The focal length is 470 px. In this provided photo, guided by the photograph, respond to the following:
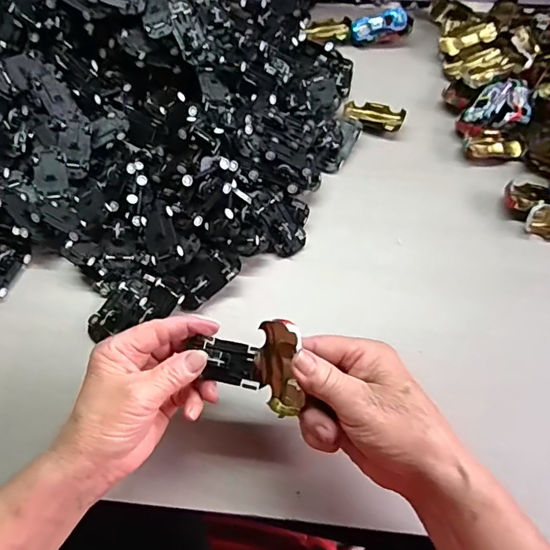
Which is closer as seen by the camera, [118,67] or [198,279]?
[198,279]

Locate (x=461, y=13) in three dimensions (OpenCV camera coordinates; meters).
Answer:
(0.215, -0.303, 0.584)

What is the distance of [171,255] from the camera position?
41.0 centimetres

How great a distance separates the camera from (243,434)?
0.38 m

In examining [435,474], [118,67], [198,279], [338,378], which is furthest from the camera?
[118,67]

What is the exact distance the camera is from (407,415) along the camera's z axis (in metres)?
0.27

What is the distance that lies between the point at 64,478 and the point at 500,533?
0.833 feet

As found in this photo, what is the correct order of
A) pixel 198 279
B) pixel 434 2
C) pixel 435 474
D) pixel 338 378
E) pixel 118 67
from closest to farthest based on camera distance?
pixel 435 474, pixel 338 378, pixel 198 279, pixel 118 67, pixel 434 2

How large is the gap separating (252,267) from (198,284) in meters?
0.06

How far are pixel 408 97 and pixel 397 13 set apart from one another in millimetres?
109

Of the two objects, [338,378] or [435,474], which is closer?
[435,474]

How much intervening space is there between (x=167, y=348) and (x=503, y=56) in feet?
1.60

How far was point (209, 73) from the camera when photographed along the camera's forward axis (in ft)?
1.67

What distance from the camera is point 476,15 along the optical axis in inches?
22.75

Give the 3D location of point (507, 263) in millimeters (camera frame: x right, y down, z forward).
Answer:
(222, -10, 474)

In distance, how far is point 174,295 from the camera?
1.325ft

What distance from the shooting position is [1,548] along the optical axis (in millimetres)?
264

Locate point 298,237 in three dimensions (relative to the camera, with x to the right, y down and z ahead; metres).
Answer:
(0.021, -0.035, 0.445)

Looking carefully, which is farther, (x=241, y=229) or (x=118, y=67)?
(x=118, y=67)

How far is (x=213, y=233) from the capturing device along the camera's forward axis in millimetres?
421

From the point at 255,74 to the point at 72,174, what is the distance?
216 millimetres

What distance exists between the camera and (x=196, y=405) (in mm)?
322

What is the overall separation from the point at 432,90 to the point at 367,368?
38.2 centimetres
